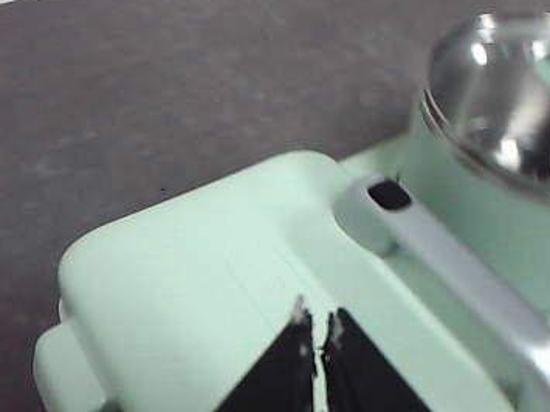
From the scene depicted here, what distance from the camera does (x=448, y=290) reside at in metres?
0.304

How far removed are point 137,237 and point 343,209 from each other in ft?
0.344

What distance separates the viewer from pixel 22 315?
43.3 centimetres

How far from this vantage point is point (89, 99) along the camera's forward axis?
0.575 meters

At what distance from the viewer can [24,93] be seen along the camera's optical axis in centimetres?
57.5

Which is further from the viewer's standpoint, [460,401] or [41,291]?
[41,291]

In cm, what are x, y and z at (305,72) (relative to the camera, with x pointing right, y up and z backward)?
(2.7, 11.8, -61.3)

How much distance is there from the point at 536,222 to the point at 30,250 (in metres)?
0.314

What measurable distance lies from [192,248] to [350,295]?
8.2 cm

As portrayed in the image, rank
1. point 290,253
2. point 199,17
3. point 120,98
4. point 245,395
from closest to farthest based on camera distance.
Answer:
point 245,395 < point 290,253 < point 120,98 < point 199,17

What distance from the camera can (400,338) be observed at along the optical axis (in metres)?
0.320

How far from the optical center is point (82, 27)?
2.117ft

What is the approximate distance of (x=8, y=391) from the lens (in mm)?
400

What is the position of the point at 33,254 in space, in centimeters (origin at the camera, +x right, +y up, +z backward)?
(-15.3, -3.1, -46.4)

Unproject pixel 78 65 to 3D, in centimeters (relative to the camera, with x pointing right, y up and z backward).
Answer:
(-16.7, 12.0, -60.5)

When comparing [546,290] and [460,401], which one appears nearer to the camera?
[460,401]

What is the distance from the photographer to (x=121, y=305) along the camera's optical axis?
0.332 metres

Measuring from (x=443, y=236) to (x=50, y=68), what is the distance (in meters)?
0.409

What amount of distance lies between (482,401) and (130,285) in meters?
0.167

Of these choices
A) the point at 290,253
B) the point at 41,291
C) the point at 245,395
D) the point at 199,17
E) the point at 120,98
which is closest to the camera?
the point at 245,395

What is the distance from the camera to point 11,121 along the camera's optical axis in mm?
552

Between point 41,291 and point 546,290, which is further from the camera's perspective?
point 41,291

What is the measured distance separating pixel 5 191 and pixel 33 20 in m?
0.217
